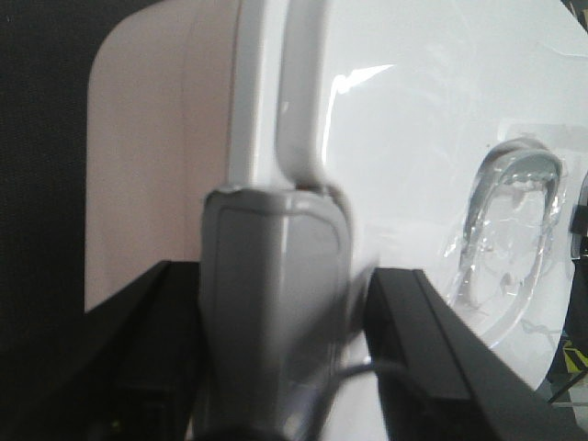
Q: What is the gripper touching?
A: A grey latch-like piece
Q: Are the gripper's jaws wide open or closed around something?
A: The jaws appear closed around something.
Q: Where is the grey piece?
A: The grey piece is on the rim of the pale plastic container.
Q: Checking: how far is the point at (x=503, y=173) from my camera right now?
A: About 0.158 meters
Q: If I'm looking through this camera, how far away is the grey latch @ (x=274, y=230)?
A: About 0.083 meters
Q: Does the point at (x=75, y=249) appear deeper in the image than the point at (x=461, y=43)? Yes or no?
A: Yes
